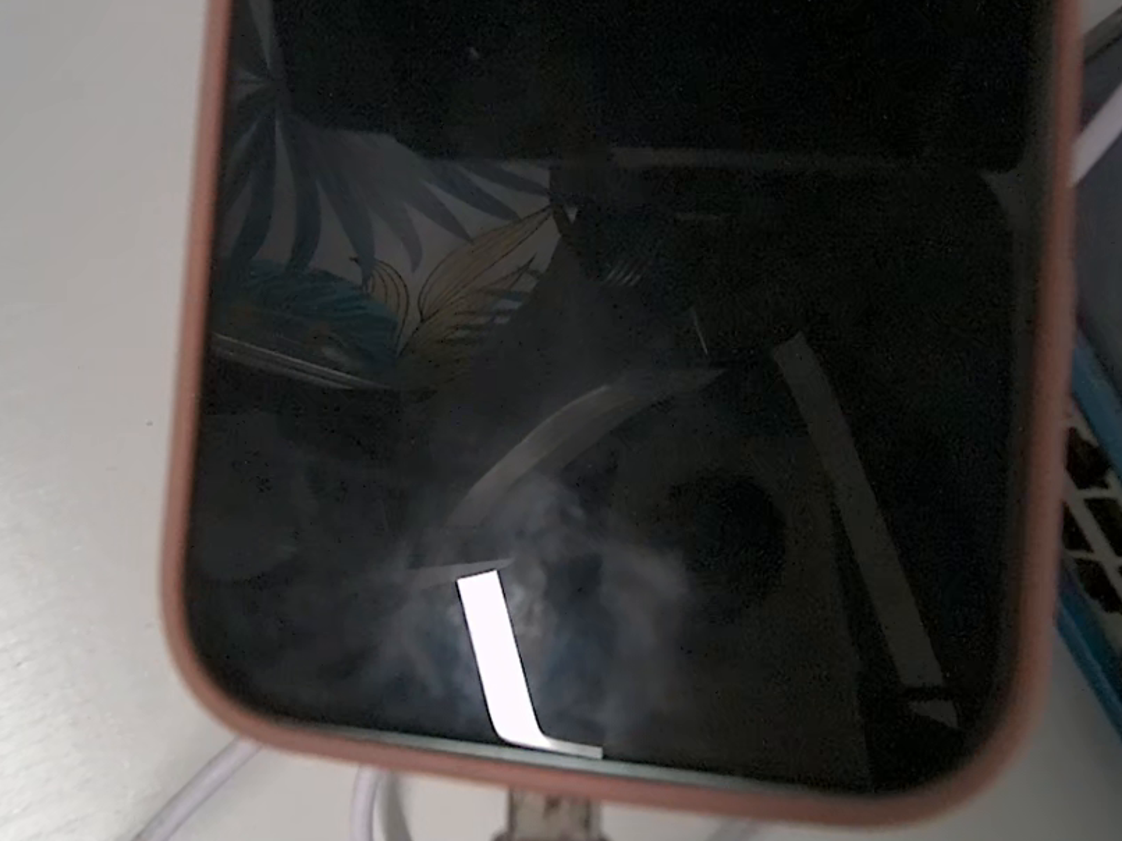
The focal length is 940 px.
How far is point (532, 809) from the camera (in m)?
0.081
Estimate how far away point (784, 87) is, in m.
0.076
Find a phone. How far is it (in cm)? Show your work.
Position in the image: (613, 259)
Endpoints: (193, 204), (1069, 260)
Span in pixels = sqrt((1069 - 193)^2 + (260 - 204)^2) = 878 px
Physical span ≈ 7.3 cm
Depth = focal length * physical span / span in pixels = 940 * 7.3 / 878 = 7.8 cm
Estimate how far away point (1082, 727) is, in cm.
19.9
